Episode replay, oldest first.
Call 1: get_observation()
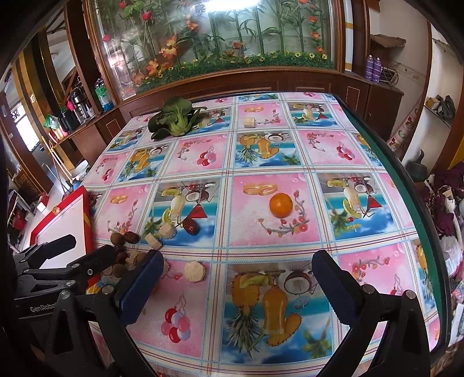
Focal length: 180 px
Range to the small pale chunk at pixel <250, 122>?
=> 43.0 cm.
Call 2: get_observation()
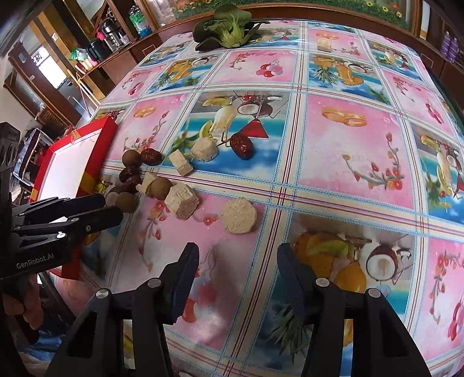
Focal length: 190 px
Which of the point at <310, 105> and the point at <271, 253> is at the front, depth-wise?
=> The point at <271, 253>.
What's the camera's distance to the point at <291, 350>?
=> 9.2 cm.
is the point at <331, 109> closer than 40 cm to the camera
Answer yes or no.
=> Yes.
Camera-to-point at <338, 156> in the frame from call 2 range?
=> 15.2 cm.
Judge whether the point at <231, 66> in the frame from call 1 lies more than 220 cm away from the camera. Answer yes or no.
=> No.
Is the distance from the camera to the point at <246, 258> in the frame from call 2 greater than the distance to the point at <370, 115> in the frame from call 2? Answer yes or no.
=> No.
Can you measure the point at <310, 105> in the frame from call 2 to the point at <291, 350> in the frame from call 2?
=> 23.9 cm.
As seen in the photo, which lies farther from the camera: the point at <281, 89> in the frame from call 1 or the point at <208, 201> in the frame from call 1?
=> The point at <281, 89> in the frame from call 1.
